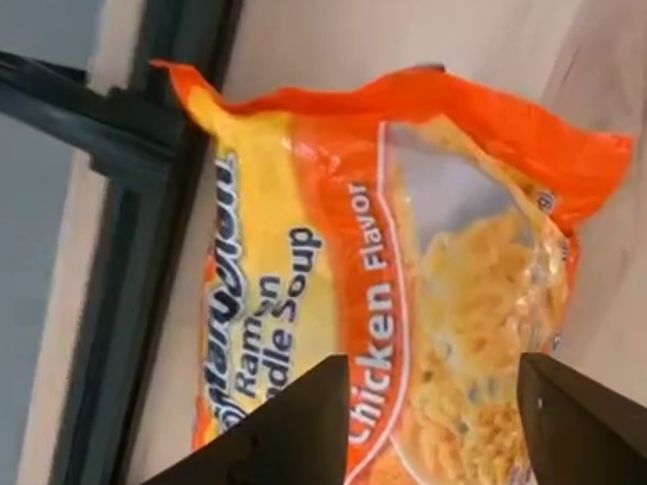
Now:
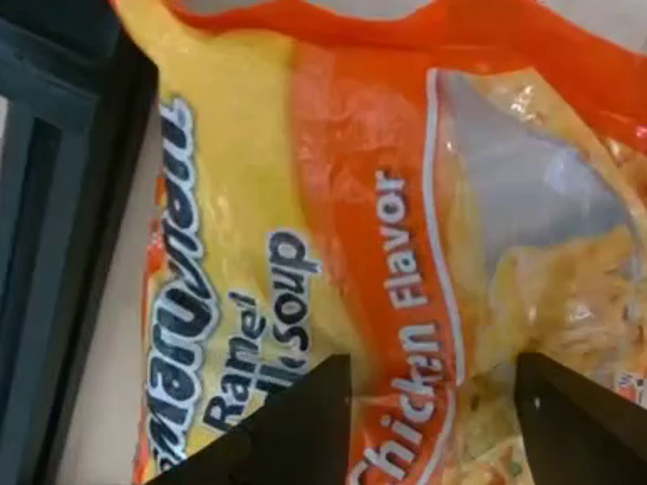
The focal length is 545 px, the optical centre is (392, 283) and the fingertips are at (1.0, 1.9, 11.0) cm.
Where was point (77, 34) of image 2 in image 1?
[156, 131]
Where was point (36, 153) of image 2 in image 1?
[122, 216]
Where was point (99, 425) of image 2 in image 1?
[165, 407]
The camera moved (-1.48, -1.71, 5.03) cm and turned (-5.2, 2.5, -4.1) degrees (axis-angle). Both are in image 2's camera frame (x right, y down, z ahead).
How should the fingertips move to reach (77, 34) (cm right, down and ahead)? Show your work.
In image 1: (156, 131)
Lens distortion: small
With the camera's turn undone = (156, 131) rotated by (5.2, -2.5, 4.1) degrees = (133, 54)
Disparity in x = 133 - 77 = 56 px
Pixels from centre = 133 - 392 = -259 px
Depth = (focal length * move right - pixels from centre * move ahead) / disparity = (545 * (-1.48) - (-259) * 5.03) / 56 = (-806.6 - (-1302.77)) / 56 = 496.17 / 56 = 8.9 cm
Right of the camera = (x - centre x) * depth / focal length = (77 - 392) * 8.9 / 545 = -5.1 cm
Down from the camera = (y - centre y) * depth / focal length = (34 - 283) * 8.9 / 545 = -4.1 cm
Offset = (right, down, depth) - fingertips = (-5.1, -4.1, 8.9) - (1.0, 1.9, 11.0) = (-6.1, -6.0, -2.1) cm
Would the fingertips close on that exact spot? no
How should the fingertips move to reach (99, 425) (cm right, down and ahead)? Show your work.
In image 1: (165, 407)
Lens distortion: small
With the camera's turn undone = (165, 407) rotated by (5.2, -2.5, 4.1) degrees = (134, 340)
Disparity in y = 340 - 425 = -85 px
Pixels from centre = 340 - 283 = 57 px
Depth = (focal length * move down - pixels from centre * move ahead) / disparity = (545 * (-1.71) - 57 * 5.03) / (-85) = (-931.95 - 286.71) / (-85) = -1218.66 / (-85) = 14.3 cm
Right of the camera = (x - centre x) * depth / focal length = (99 - 392) * 14.3 / 545 = -7.7 cm
Down from the camera = (y - centre y) * depth / focal length = (425 - 283) * 14.3 / 545 = 3.7 cm
Offset = (right, down, depth) - fingertips = (-7.7, 3.7, 14.3) - (1.0, 1.9, 11.0) = (-8.7, 1.8, 3.3) cm
Would the fingertips close on that exact spot? no
